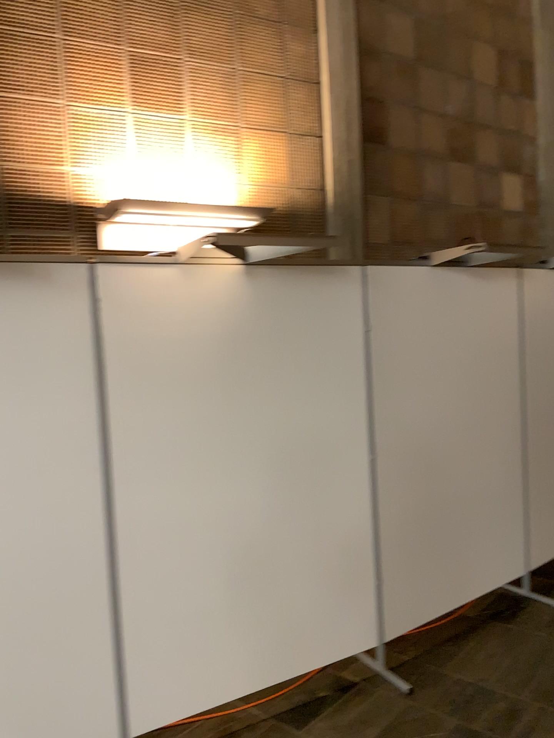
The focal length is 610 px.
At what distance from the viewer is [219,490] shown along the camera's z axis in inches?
98.8

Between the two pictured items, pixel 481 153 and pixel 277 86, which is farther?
pixel 481 153

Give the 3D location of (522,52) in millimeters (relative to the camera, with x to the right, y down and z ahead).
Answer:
(1646, -2066, 4094)

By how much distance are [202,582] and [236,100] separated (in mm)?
2106

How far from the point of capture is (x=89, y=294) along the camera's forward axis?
2.22 m

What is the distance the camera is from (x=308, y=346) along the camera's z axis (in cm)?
271

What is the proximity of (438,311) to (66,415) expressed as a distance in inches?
76.0

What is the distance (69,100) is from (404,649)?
2.93m

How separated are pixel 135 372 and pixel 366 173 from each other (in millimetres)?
1686

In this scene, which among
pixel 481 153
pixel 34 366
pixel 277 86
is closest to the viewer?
pixel 34 366

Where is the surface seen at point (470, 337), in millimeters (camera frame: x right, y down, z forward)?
(1061, -129, 3342)

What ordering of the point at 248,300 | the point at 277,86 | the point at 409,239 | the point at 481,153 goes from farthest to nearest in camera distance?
the point at 481,153 → the point at 409,239 → the point at 277,86 → the point at 248,300

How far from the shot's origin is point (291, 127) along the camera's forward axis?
294 cm

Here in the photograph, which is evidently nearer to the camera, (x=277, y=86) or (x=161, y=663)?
(x=161, y=663)

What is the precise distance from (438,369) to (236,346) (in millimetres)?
1207

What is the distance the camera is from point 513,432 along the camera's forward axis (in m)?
3.61

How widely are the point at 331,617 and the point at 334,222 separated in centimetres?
188

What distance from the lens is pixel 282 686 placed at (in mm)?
2805

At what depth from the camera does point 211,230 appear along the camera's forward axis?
2.63 metres

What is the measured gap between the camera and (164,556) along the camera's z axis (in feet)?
7.84

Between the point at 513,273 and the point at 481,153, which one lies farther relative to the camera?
the point at 481,153

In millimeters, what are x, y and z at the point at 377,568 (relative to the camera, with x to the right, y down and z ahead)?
(489, 992, 2936)

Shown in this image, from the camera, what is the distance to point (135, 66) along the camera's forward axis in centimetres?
255
